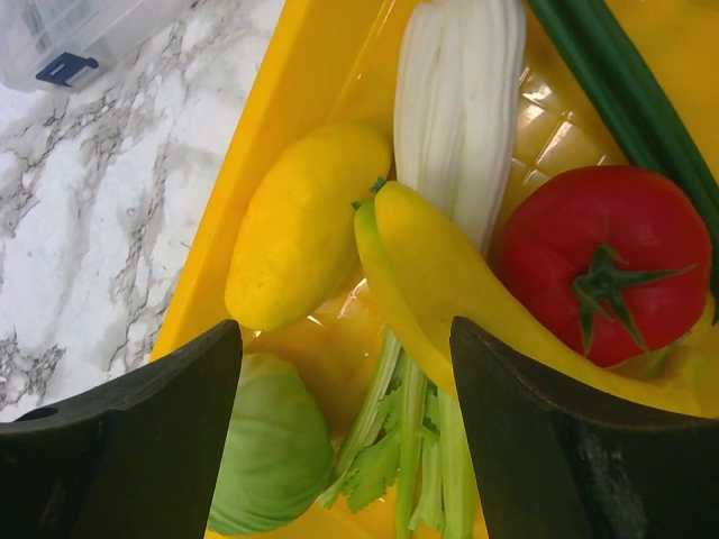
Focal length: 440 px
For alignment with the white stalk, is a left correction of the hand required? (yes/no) No
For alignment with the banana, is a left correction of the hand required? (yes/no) No
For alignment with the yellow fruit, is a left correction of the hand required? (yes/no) Yes
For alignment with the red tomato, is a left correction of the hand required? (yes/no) No
